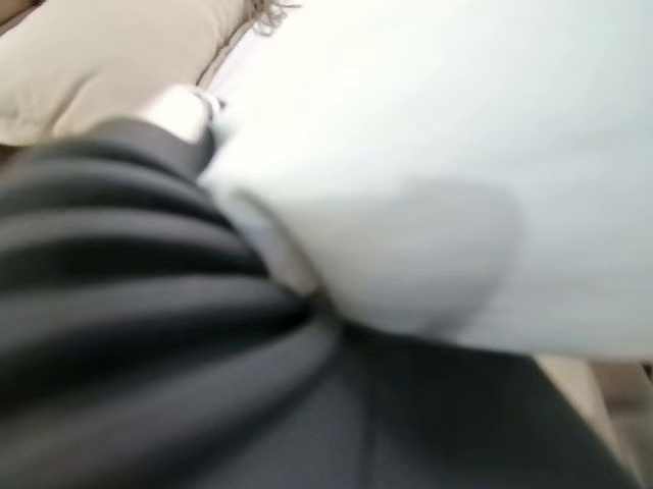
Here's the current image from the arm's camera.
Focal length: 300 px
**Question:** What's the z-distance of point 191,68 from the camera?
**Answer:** 52.5 centimeters, roughly.

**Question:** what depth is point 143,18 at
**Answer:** Point 143,18 sits about 49.5 centimeters away.

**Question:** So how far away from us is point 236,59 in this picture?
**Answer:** Looks like 55.3 centimeters.

